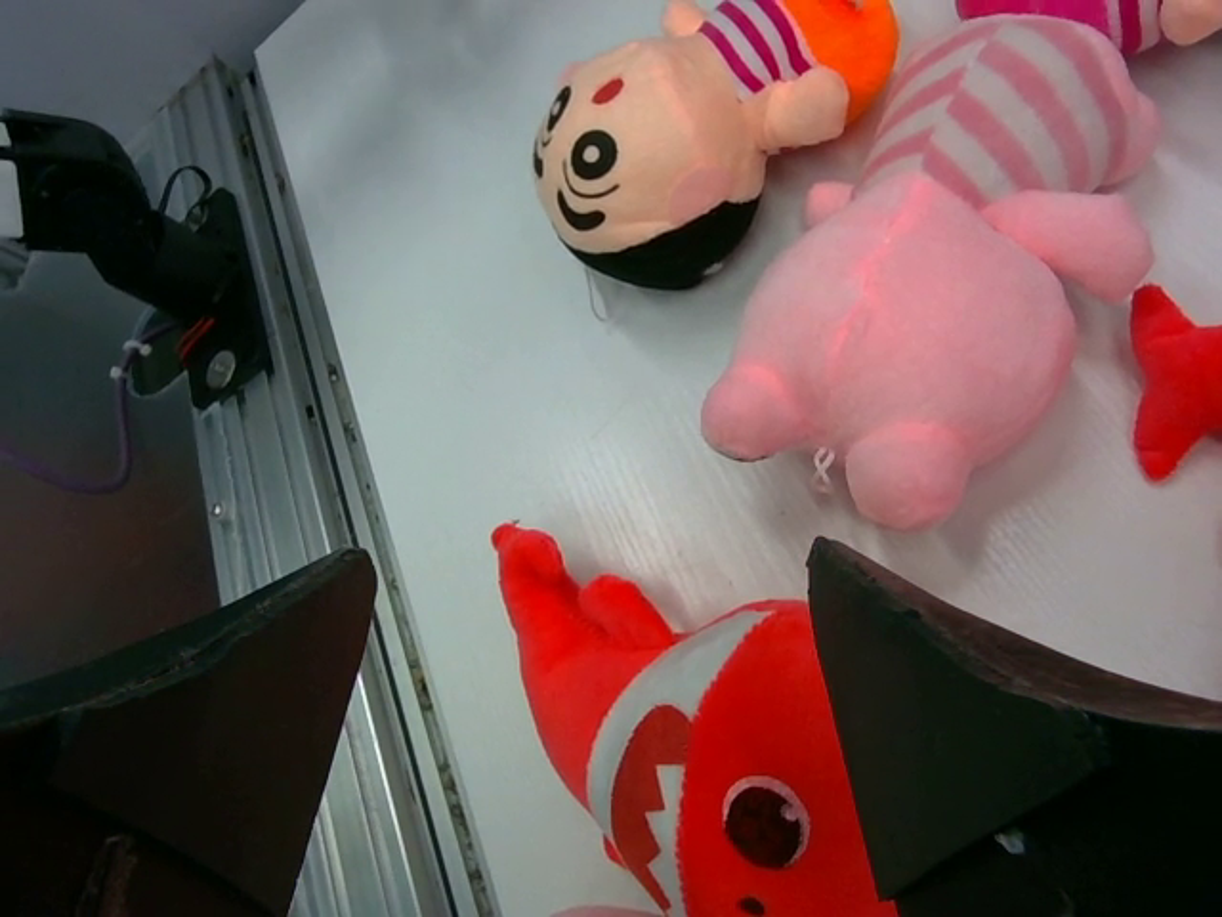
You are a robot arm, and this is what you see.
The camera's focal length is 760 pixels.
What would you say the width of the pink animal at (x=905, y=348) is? 17 centimetres.
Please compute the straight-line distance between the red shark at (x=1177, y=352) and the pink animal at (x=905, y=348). 9 centimetres.
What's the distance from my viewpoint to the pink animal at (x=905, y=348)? 24 centimetres.
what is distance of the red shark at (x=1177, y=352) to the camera 25 centimetres.
